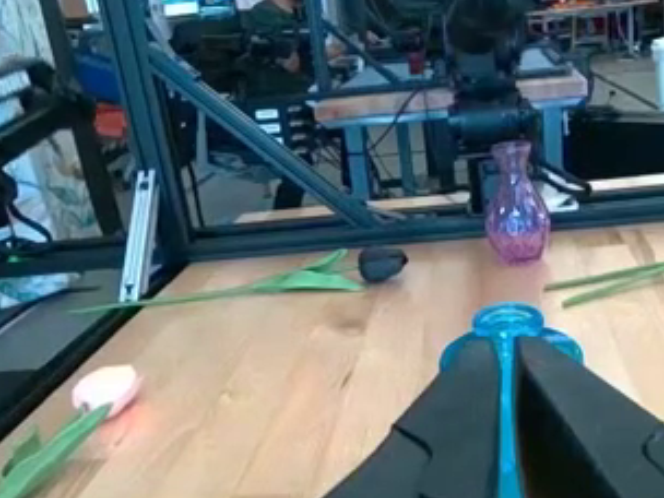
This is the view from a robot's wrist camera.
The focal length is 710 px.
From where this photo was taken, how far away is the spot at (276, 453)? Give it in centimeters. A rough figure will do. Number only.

44

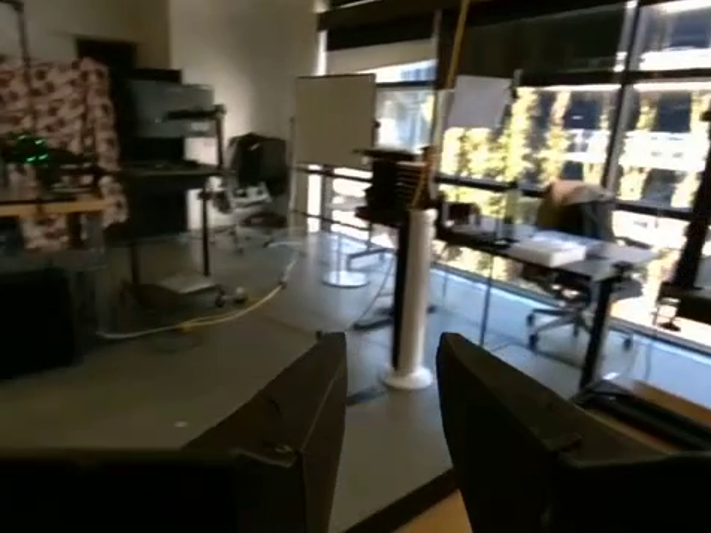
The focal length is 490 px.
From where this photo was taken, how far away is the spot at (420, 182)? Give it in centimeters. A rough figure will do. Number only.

239

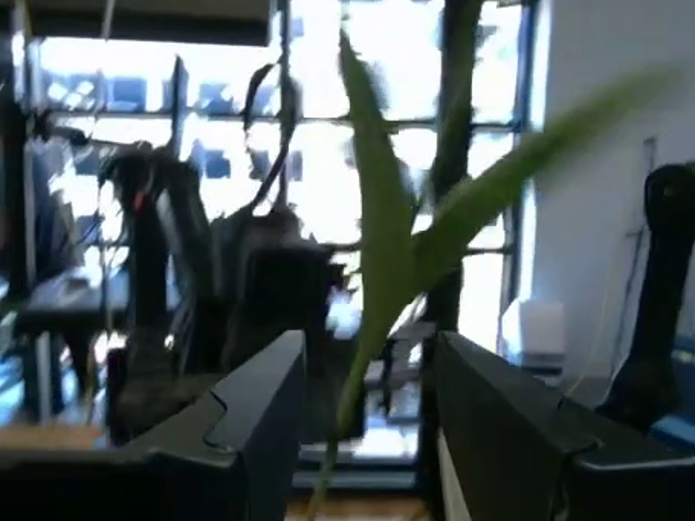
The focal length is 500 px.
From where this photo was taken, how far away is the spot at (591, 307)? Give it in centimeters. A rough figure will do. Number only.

286

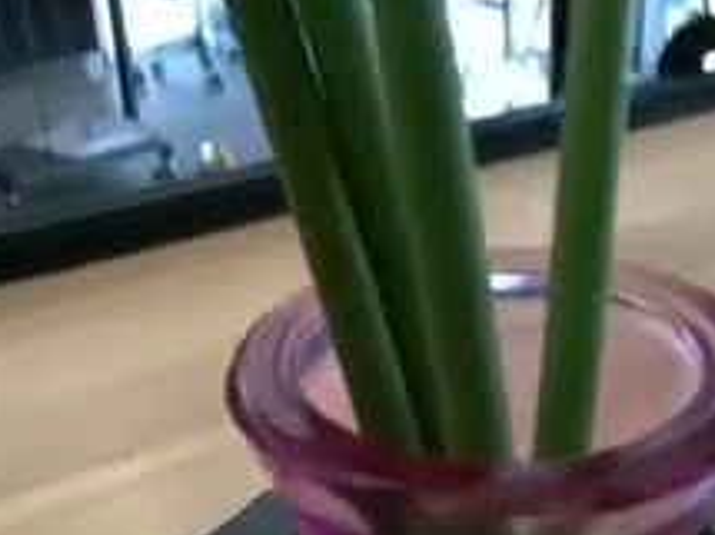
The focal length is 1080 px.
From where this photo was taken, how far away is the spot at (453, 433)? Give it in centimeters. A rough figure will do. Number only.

8

